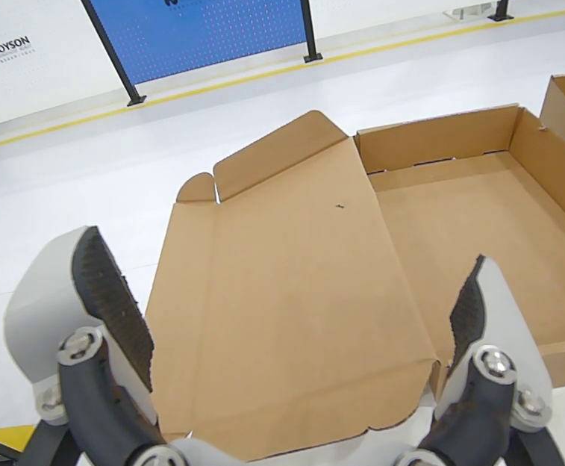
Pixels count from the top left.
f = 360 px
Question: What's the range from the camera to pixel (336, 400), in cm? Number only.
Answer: 24.3

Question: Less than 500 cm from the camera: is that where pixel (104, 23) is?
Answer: Yep.

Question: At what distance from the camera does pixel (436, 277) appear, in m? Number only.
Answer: 0.357

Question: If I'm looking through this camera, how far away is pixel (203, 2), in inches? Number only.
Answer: 98.8

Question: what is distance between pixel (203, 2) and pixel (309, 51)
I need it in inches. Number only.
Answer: 32.6

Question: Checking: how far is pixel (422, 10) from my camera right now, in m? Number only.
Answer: 2.562

